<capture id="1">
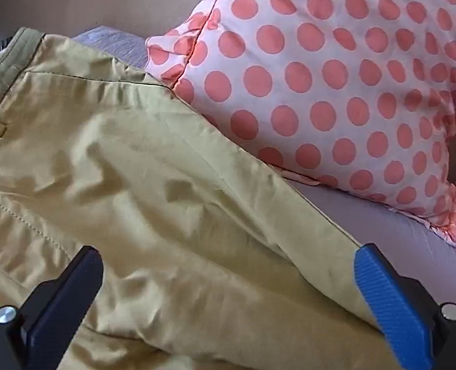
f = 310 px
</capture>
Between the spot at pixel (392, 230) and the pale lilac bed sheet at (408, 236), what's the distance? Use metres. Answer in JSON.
{"answer_m": 0.030}
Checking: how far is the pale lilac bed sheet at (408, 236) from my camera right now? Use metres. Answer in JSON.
{"answer_m": 0.327}
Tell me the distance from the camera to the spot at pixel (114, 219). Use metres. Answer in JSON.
{"answer_m": 0.197}
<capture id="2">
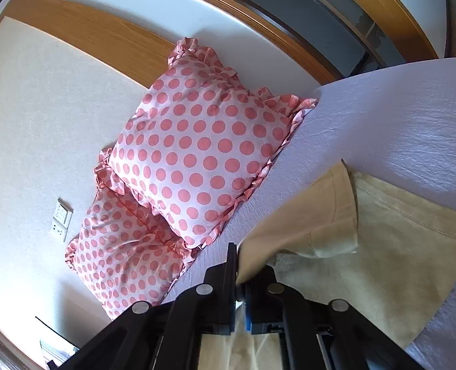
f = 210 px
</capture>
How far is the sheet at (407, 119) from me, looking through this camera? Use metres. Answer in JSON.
{"answer_m": 0.144}
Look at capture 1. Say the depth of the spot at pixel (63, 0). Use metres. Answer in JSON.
{"answer_m": 0.428}
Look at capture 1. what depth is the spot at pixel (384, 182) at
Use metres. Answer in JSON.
{"answer_m": 0.311}
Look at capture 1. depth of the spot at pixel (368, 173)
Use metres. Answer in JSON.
{"answer_m": 0.305}
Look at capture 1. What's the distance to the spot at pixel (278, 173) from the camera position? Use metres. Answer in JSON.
{"answer_m": 0.307}
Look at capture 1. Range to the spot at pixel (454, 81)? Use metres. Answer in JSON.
{"answer_m": 0.300}
